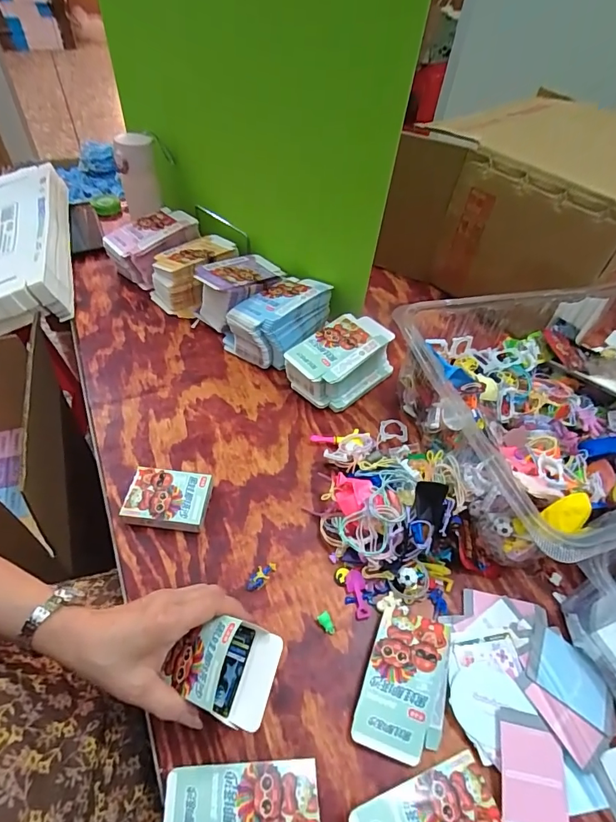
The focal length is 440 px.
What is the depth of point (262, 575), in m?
0.477
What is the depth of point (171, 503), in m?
0.511
